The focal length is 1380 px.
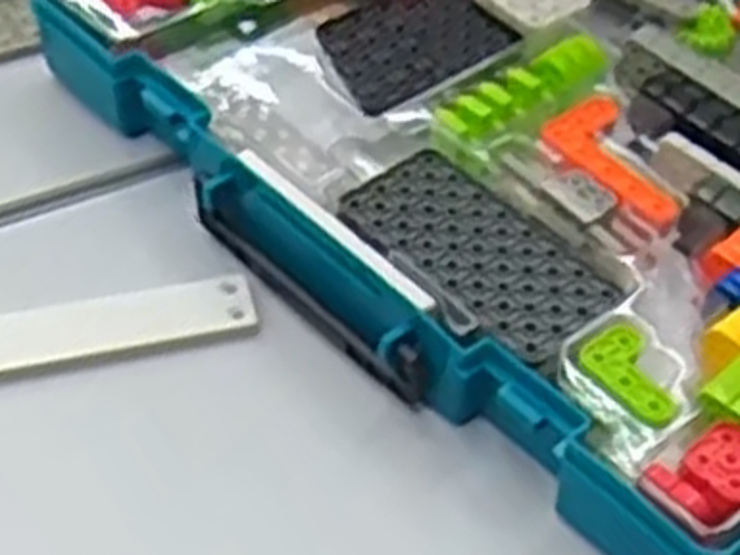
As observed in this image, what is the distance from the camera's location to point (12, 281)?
51.6cm

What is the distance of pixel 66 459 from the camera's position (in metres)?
0.46

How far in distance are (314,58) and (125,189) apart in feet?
0.30

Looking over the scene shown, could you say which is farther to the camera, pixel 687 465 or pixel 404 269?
pixel 404 269

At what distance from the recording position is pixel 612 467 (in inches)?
16.34

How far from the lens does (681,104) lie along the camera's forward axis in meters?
0.55

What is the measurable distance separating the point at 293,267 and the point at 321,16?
119 millimetres

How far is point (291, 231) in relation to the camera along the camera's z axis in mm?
498

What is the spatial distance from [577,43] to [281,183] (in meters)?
0.15

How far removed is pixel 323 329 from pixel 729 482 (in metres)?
0.15

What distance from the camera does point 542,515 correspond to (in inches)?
17.62

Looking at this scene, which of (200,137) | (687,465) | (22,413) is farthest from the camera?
(200,137)

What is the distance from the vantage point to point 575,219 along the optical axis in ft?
1.62

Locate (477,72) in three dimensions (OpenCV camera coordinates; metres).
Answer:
(0.044, -0.083, 0.562)

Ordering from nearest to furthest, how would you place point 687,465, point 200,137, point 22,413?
point 687,465
point 22,413
point 200,137

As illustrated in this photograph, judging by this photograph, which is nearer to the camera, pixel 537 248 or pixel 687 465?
pixel 687 465

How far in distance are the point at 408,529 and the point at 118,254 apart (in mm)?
164

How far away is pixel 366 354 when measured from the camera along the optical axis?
48.0 centimetres

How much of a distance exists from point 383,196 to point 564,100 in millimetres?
94

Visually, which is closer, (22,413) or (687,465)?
(687,465)

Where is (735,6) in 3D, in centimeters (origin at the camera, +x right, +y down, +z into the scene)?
(15.1, -11.2, 56.8)

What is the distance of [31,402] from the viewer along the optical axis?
0.47m

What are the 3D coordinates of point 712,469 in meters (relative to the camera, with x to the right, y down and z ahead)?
(0.106, 0.060, 0.422)
